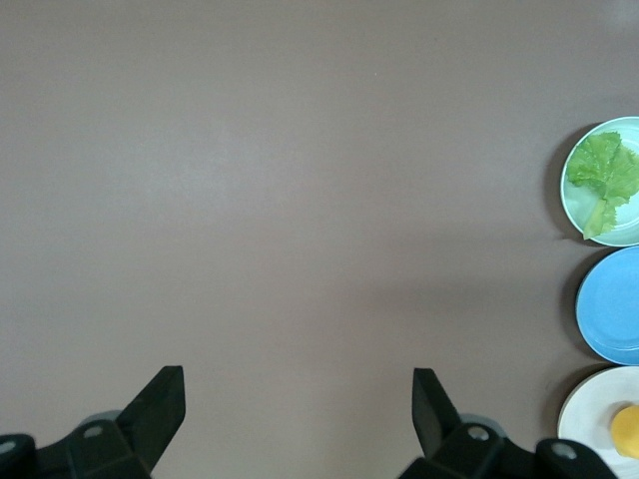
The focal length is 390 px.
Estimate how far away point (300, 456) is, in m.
0.687
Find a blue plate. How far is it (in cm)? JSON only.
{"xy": [611, 304], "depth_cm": 63.0}
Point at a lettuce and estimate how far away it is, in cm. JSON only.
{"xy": [605, 180], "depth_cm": 59.5}
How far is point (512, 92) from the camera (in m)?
0.604
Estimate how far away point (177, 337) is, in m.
0.667
